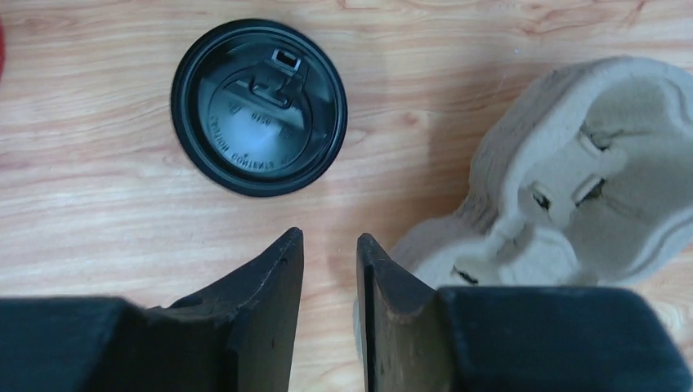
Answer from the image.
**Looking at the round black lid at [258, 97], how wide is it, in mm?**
About 93 millimetres.

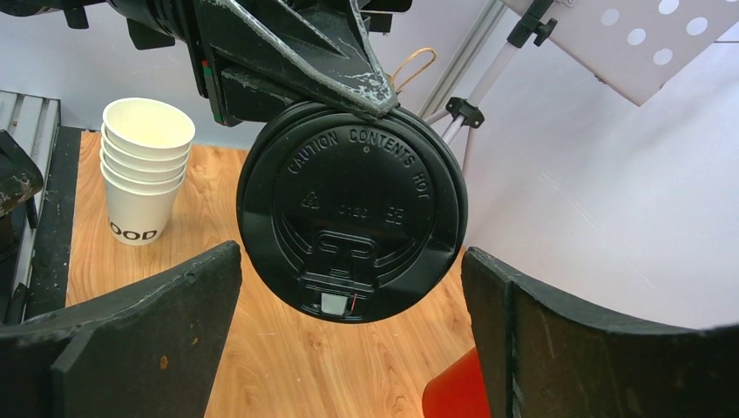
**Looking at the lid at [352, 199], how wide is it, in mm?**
About 82 millimetres.

